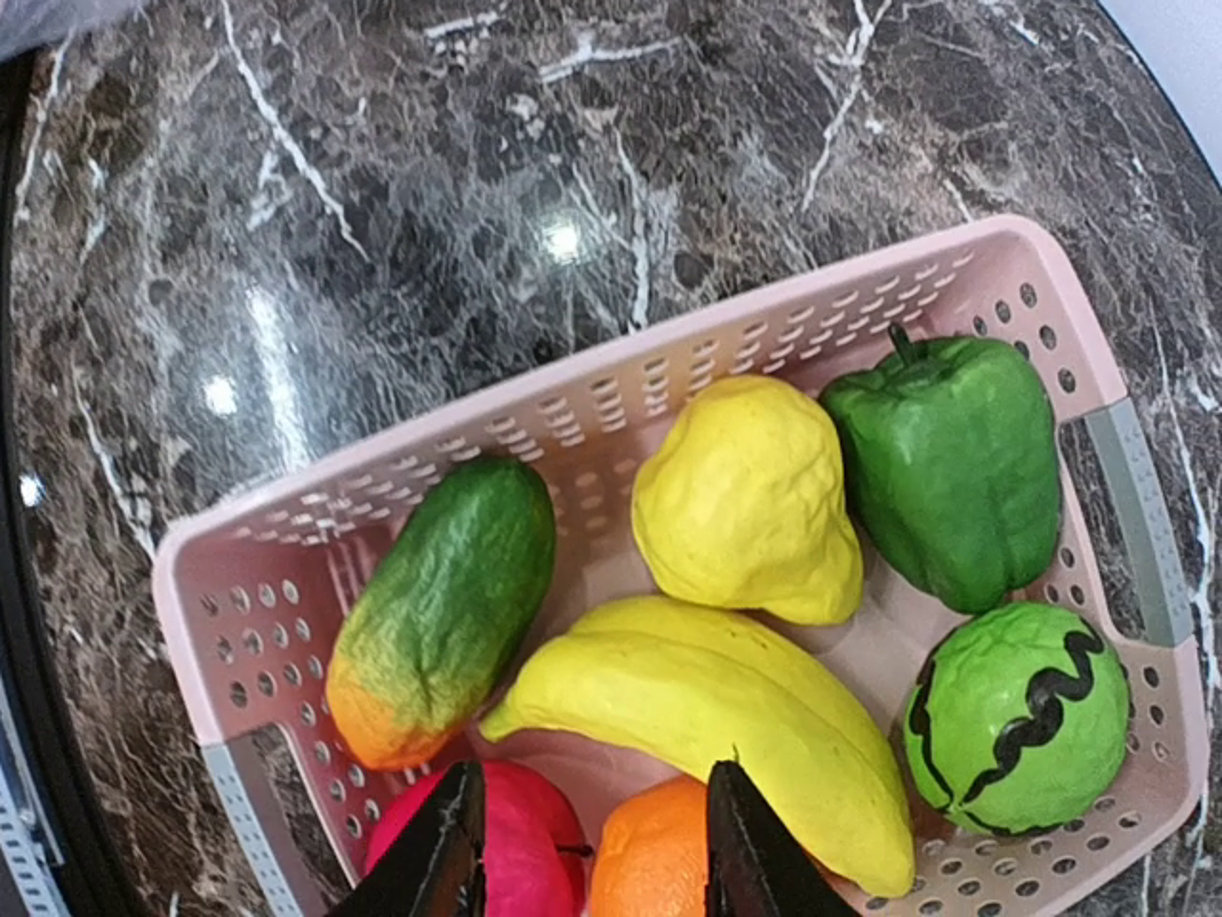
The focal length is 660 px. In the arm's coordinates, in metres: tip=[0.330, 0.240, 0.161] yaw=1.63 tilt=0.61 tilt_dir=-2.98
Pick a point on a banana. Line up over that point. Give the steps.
Banana: at (694, 686)
Spot straight below the gripper: (617, 698)
Offset right in the image ≈ 0.020 m
Offset up in the image ≈ 0.004 m
Image right, in the arm's axes = (cos(yaw), sin(yaw)) = (cos(1.63), sin(1.63)) = (-0.059, 0.998)
Image up, in the arm's axes = (-sin(yaw), cos(yaw)) = (-0.998, -0.059)
Move = offset right × image right + offset up × image up = 0.020 × (-0.059, 0.998) + 0.004 × (-0.998, -0.059) = (-0.005, 0.020) m
Target = tip + move = (0.330, 0.240) + (-0.005, 0.020) = (0.325, 0.260) m
Distance to move = √((-0.005)² + 0.020²) = 0.021 m
Already lined up (within 0.02 m)? 0.021 ≥ 0.02, so no
